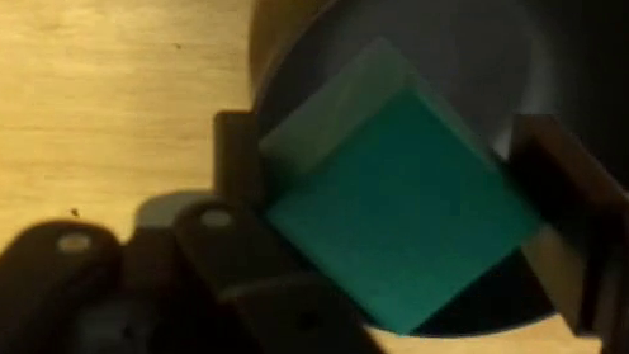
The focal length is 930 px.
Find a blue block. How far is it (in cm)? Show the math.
Pixel: (407, 209)
Edge pixels: (303, 102), (470, 287)
Apparent size = √((470 - 303)² + (287 - 102)²) = 249 px
Real size ≈ 4.1 cm
Depth = focal length × real size / apparent size = 930 × 4.1 / 249 = 15.3 cm
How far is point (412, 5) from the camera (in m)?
0.380
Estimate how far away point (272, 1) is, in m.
0.387
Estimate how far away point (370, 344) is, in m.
0.093
